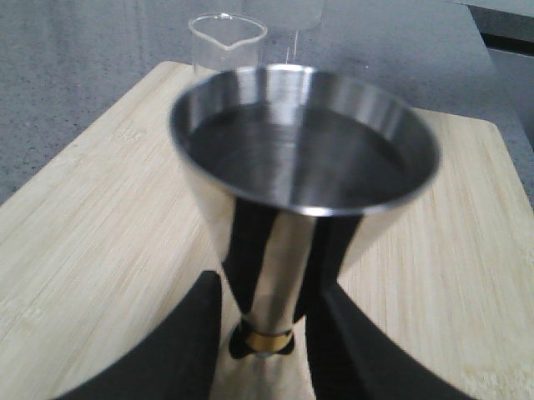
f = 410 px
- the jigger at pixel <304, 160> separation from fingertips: 0.044 m
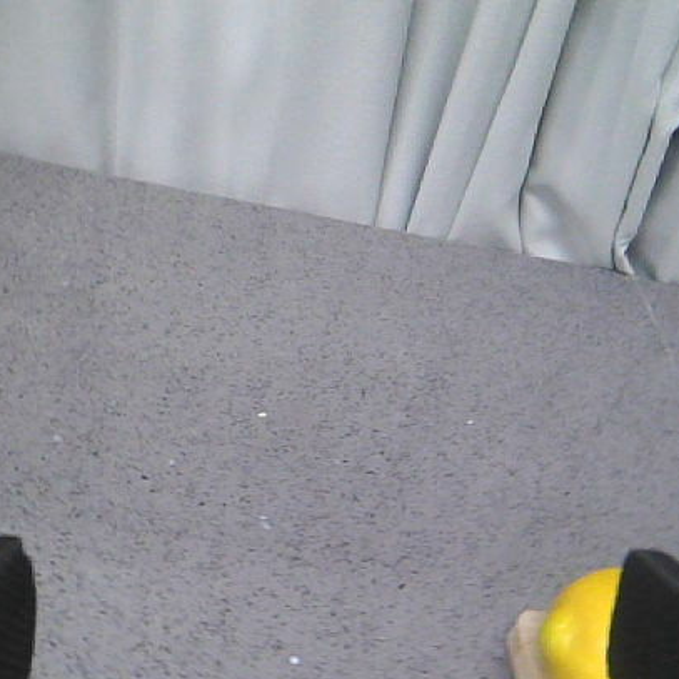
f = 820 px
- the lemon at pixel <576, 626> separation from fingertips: 0.221 m
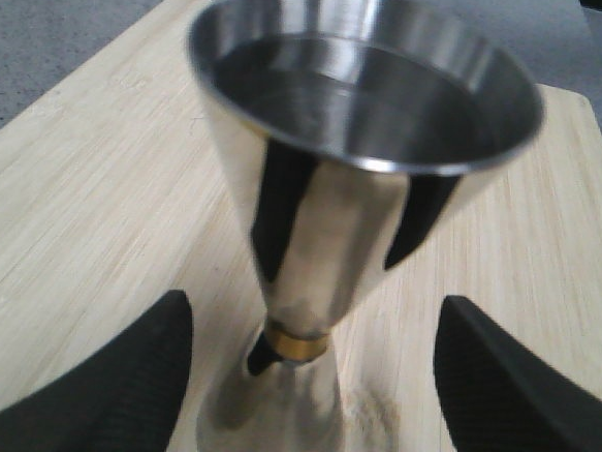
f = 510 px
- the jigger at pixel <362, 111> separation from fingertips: 0.054 m
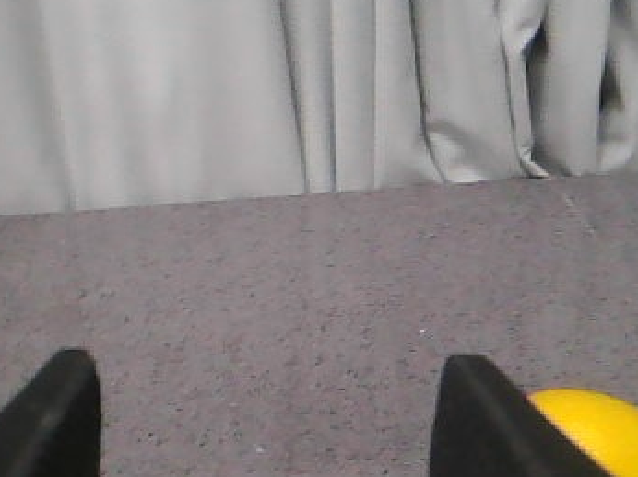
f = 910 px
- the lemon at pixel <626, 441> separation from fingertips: 0.338 m
